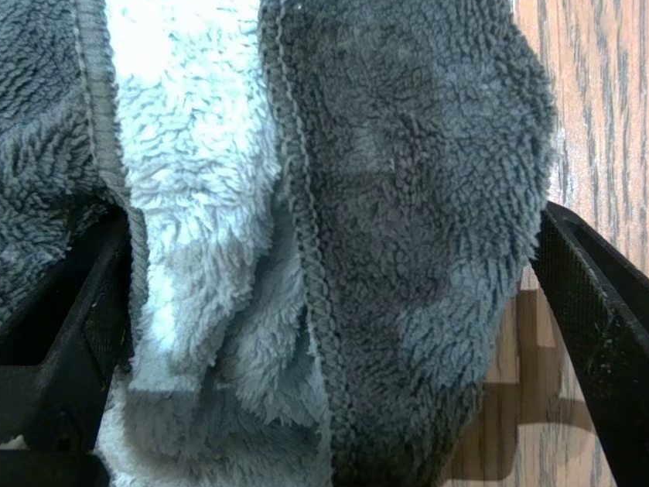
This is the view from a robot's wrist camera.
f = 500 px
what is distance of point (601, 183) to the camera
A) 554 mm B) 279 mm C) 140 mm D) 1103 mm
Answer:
C)
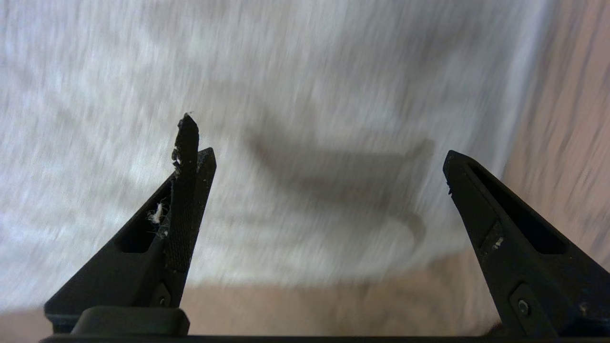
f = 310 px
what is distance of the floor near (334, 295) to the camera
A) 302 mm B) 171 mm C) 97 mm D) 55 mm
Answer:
A)
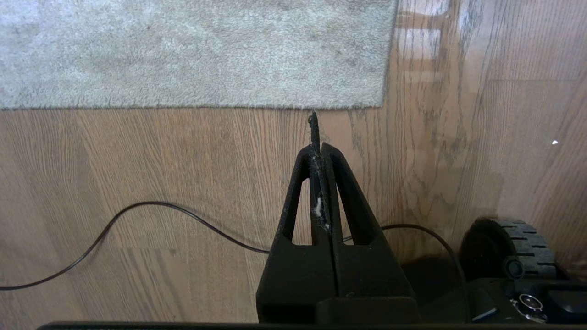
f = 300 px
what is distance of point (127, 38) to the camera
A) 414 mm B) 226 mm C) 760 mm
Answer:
A)
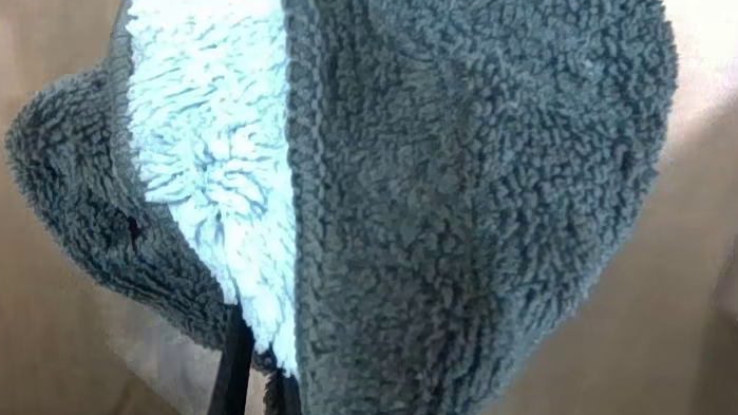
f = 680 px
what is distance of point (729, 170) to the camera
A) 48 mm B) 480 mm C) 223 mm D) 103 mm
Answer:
B)
